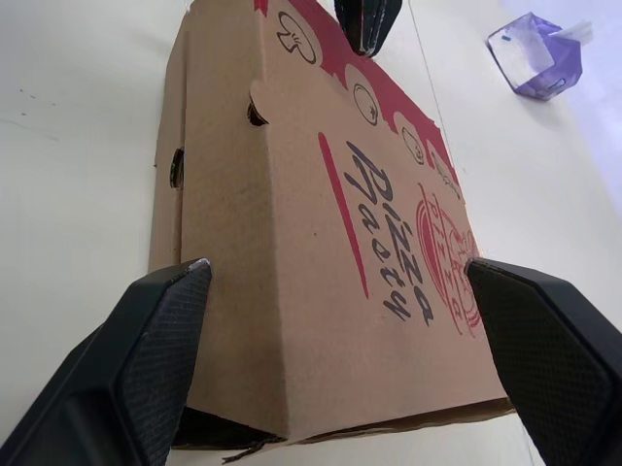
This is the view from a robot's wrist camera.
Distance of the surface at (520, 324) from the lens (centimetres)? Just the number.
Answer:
8
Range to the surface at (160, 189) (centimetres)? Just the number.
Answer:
15
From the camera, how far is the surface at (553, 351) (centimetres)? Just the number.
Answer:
7
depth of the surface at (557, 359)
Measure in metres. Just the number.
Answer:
0.07
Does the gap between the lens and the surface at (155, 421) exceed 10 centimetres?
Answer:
no
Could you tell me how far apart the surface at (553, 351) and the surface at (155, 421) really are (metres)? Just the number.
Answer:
0.07
